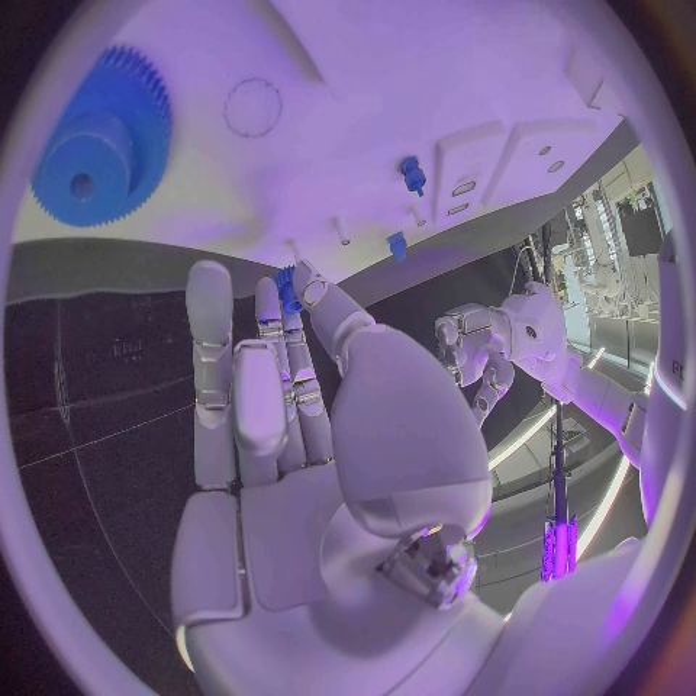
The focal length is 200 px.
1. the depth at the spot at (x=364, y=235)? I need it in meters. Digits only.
0.195
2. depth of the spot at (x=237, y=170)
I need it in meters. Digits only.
0.076
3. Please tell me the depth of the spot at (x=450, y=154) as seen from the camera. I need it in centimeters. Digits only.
9.6
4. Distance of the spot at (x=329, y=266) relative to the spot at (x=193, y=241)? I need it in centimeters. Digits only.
15.5
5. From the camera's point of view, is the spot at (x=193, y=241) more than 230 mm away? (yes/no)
no
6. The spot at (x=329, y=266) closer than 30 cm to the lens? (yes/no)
yes
